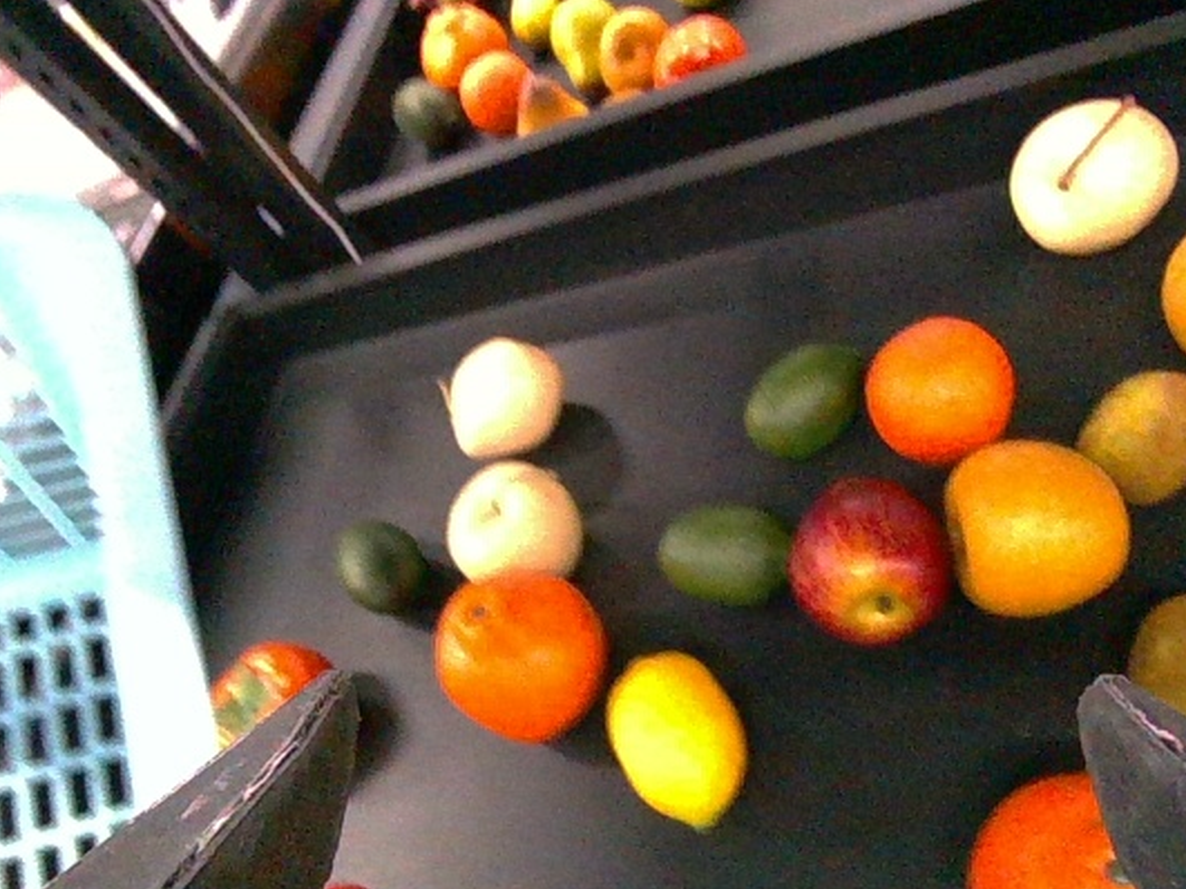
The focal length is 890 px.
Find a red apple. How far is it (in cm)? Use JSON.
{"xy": [869, 564], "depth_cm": 44.0}
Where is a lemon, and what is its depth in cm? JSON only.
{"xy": [675, 727], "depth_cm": 44.4}
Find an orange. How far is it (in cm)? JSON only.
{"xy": [943, 376], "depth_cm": 48.1}
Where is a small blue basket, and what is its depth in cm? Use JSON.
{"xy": [65, 682], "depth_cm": 37.9}
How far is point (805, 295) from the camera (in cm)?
64.2
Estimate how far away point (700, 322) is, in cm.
67.3
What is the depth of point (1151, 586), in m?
0.440
